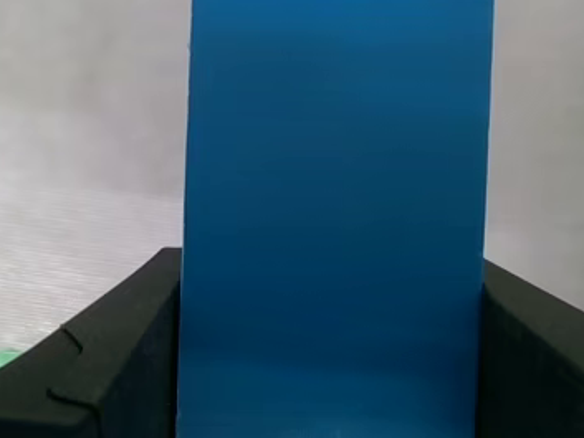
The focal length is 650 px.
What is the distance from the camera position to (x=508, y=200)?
186 mm

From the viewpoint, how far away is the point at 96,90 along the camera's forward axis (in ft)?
0.57

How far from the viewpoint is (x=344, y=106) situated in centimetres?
8.6

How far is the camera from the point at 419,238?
88mm

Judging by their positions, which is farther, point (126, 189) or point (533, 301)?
point (126, 189)

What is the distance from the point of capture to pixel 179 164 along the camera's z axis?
6.98 inches

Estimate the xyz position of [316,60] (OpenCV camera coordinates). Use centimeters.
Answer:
(0.3, -2.1, 8.5)

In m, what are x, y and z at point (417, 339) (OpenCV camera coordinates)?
(0.017, 0.016, 0.089)

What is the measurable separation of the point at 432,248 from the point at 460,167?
0.01m

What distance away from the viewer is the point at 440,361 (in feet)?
0.29

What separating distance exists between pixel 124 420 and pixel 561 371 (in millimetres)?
45

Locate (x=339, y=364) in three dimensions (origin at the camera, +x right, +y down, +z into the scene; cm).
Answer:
(0.6, 1.9, 8.9)

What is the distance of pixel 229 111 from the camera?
0.280 feet

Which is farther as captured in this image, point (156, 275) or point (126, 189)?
point (126, 189)

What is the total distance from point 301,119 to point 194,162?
0.01 meters

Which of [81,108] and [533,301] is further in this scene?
[81,108]

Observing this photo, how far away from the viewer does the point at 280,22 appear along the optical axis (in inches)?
3.33

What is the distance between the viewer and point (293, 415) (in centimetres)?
8.9

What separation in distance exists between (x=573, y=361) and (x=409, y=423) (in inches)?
1.07

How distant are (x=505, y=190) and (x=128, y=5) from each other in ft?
0.38
